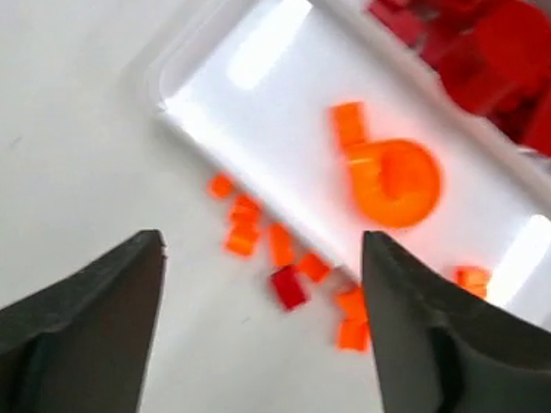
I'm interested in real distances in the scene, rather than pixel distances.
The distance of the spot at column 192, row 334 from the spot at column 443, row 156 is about 17.3 cm.
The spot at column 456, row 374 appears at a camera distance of 7.5 cm.
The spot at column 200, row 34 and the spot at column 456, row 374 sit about 24.8 cm from each other.
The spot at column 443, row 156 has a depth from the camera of 31.7 cm.
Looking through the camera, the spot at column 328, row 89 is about 31.5 cm away.
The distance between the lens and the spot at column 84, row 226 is 32.4 cm.
